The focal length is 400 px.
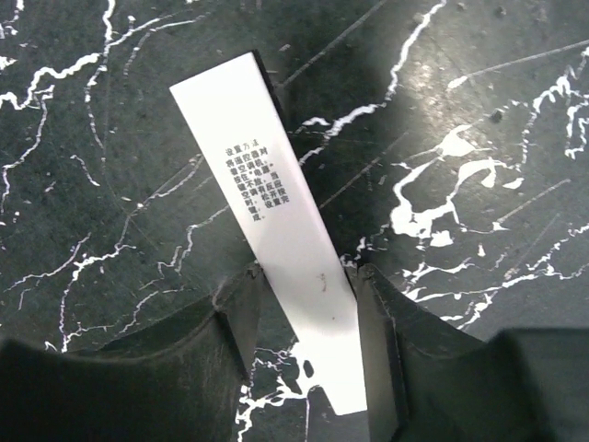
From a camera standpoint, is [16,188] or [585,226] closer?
[585,226]

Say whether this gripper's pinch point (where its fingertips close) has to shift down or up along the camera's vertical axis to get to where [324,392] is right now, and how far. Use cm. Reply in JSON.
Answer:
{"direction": "down", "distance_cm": 5.9}

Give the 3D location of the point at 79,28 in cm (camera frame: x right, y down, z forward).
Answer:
(-6.7, -6.0, 13.0)

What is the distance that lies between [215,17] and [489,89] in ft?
0.282

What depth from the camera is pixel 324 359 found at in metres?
0.166

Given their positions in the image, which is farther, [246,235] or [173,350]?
[246,235]

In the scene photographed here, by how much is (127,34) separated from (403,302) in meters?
0.115

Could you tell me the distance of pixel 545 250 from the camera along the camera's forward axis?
136mm

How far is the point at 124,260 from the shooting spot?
0.164 m

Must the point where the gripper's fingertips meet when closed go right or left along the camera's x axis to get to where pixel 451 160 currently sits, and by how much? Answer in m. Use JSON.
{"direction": "right", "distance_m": 0.047}

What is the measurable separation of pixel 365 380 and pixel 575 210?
92 millimetres

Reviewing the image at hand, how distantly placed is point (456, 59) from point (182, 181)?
0.327ft

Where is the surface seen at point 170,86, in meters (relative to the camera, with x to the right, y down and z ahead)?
(-0.040, -0.044, 0.133)

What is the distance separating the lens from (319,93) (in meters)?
0.126

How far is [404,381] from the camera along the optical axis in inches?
2.48

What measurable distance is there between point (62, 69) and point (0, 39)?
0.020m

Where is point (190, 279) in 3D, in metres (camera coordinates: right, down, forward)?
(-0.041, 0.023, 0.164)

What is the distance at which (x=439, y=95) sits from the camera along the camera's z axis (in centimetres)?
12.1

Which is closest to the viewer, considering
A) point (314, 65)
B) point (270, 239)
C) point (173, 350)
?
point (173, 350)

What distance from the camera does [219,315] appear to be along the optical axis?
94 mm

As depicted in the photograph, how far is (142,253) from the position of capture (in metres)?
0.162

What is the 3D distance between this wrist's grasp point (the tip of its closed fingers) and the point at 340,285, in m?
0.014

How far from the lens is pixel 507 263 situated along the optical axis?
0.459ft

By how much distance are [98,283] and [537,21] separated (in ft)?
0.600

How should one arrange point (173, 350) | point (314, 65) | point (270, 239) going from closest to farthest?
1. point (173, 350)
2. point (314, 65)
3. point (270, 239)

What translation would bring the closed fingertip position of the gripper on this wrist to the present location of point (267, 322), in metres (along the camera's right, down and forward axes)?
(-0.016, 0.023, 0.018)

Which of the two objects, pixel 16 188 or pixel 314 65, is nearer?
pixel 314 65
